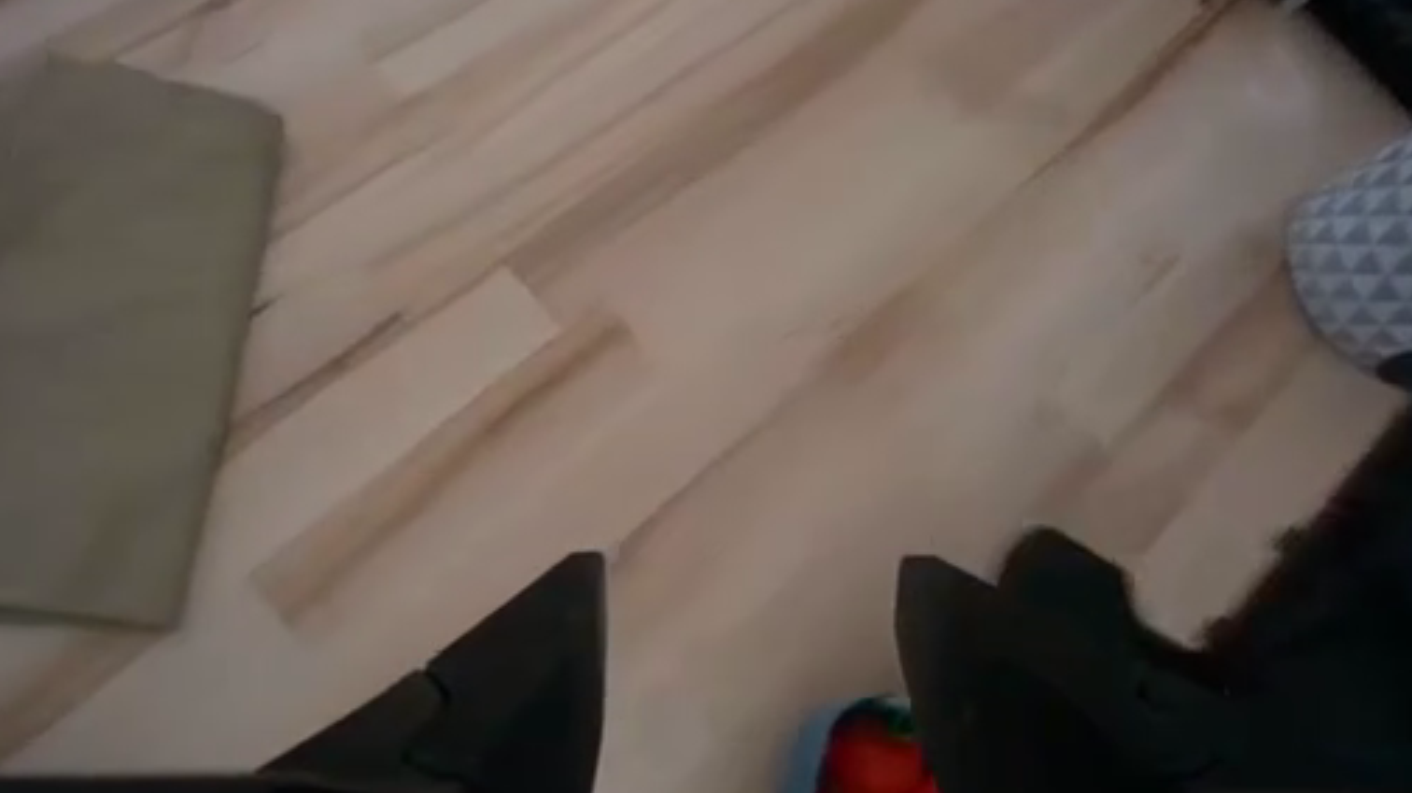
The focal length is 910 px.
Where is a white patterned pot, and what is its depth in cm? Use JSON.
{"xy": [1388, 231], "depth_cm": 46.8}
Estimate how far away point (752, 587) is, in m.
0.422
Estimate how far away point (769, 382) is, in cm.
44.9
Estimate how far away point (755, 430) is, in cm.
44.1
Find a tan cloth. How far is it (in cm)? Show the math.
Position in the image: (51, 452)
Edges: (8, 617), (145, 76)
Span in the image = sqrt((145 - 8)**2 + (617 - 76)**2) = 558 px
Physical span ~ 23.5 cm
Distance = focal length * physical span / span in the image = 910 * 23.5 / 558 = 38.3 cm
